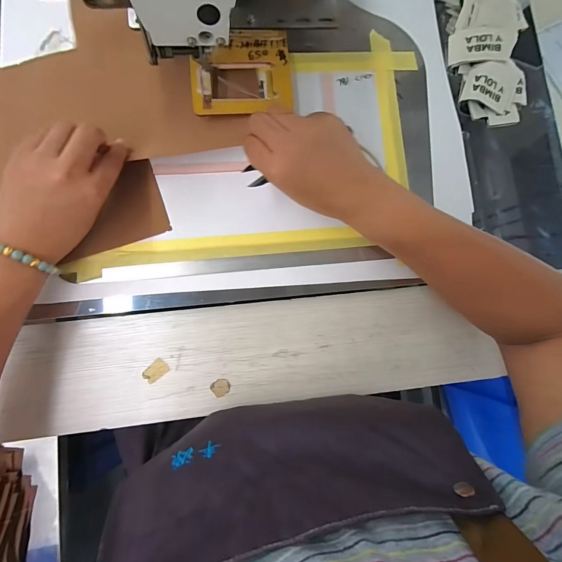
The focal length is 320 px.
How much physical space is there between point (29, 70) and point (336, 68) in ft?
1.106

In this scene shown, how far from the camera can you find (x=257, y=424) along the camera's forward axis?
0.901ft

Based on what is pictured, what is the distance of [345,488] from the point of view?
207 mm

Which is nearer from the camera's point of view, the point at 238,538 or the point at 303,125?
the point at 238,538

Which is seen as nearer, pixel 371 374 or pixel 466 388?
pixel 371 374

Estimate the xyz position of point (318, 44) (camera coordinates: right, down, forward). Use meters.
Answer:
(0.044, -0.281, 0.375)

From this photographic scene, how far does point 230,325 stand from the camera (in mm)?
344

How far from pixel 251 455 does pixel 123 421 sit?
0.518 ft

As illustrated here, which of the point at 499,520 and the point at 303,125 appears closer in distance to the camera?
the point at 499,520

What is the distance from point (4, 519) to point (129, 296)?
1.519 feet

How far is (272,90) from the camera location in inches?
13.51

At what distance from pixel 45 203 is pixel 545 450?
423mm

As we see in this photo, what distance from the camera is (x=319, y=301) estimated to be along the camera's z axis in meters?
0.357

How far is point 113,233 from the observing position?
322 millimetres

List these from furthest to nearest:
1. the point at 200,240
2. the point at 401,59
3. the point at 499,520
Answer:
the point at 401,59 → the point at 200,240 → the point at 499,520

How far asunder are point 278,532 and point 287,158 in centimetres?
26.3

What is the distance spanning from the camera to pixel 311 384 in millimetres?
343

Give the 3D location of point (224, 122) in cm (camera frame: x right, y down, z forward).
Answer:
(-6.2, -17.4, 34.7)

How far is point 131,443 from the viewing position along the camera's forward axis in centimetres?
42.9

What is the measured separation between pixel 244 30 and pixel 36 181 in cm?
26.3

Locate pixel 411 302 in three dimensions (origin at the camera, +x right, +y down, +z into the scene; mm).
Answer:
(148, 24, 360)

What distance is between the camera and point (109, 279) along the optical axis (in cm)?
32.0

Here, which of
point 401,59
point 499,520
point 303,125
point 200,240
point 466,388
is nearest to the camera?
point 499,520
